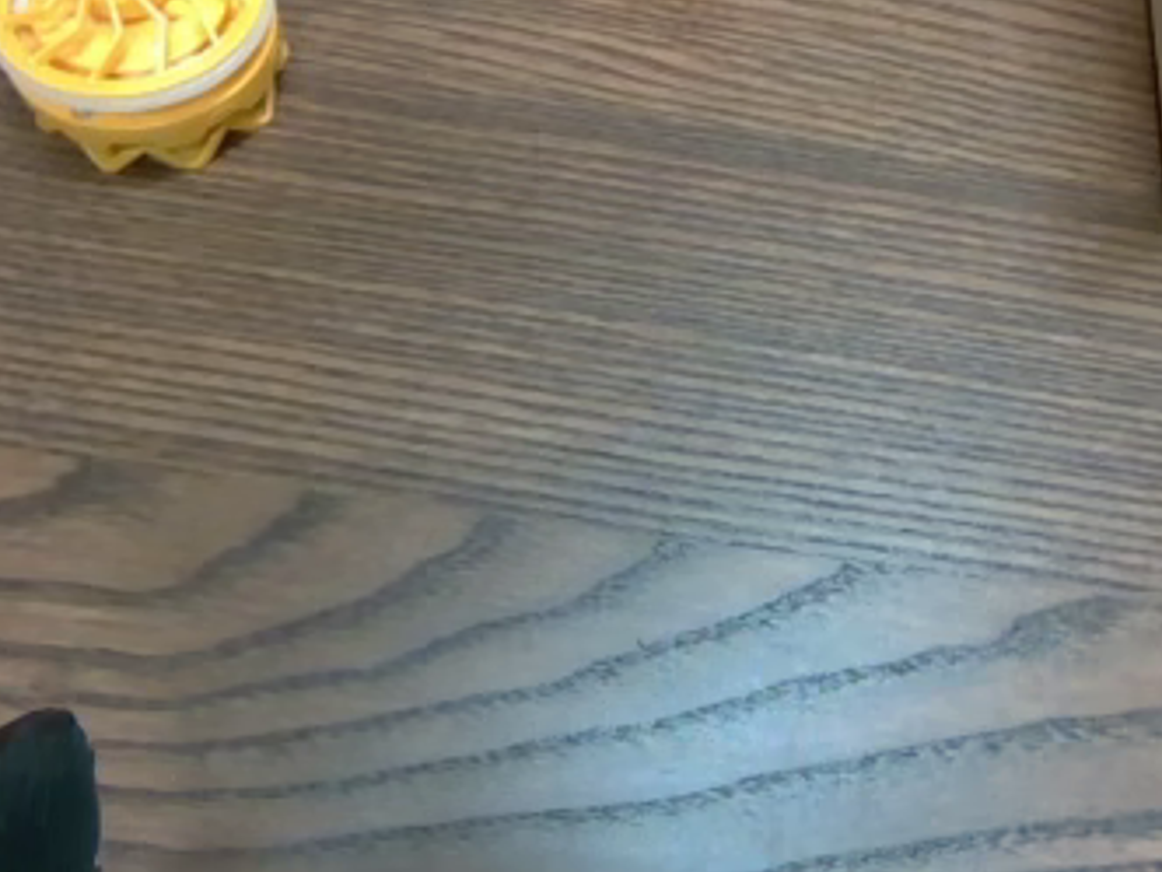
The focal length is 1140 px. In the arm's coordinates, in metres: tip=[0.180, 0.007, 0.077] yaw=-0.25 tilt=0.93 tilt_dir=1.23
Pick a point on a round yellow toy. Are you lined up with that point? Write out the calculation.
Round yellow toy: pixel (134, 33)
Spot straight below the gripper: (576, 846)
Gap right in the picture ≈ -0.085 m
Gap up in the picture ≈ 0.130 m
Picture right, in the arm's axes = (cos(yaw), sin(yaw)) = (cos(-0.25), sin(-0.25)) = (0.969, -0.247)
Picture up, in the arm's axes = (-sin(yaw), cos(yaw)) = (0.247, 0.969)
Move = gap right * picture right + gap up * picture up = -0.085 * (0.969, -0.247) + 0.130 * (0.247, 0.969) = (-0.050, 0.147) m
New position = tip + move = (0.180, 0.007) + (-0.050, 0.147) = (0.130, 0.154) m
Length of the move = sqrt((-0.050)^2 + 0.147^2) = 0.155 m
Lined up (within 0.02 m)? 0.155 >= 0.02, so no
